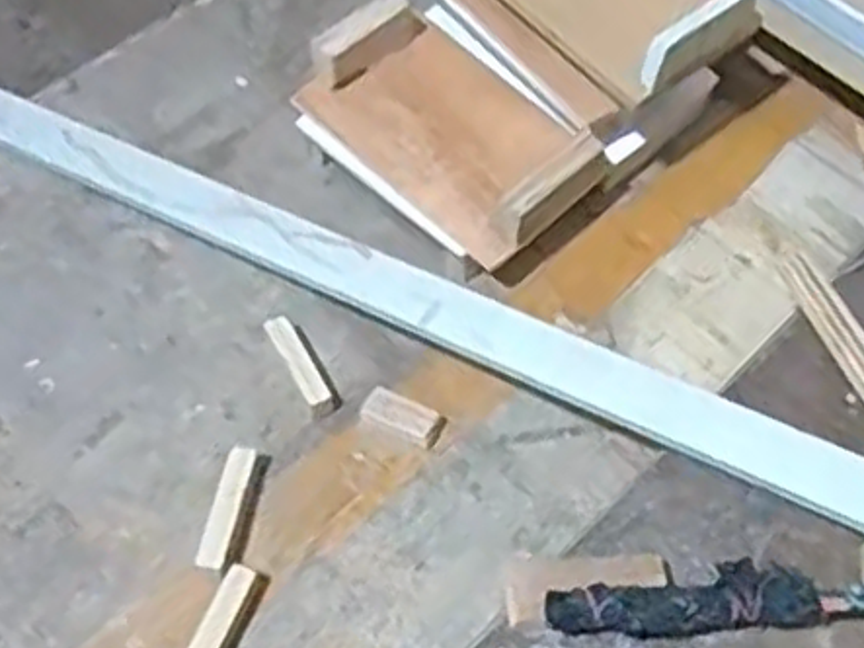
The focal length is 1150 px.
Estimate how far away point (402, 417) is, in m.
0.600
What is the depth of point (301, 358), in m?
0.607
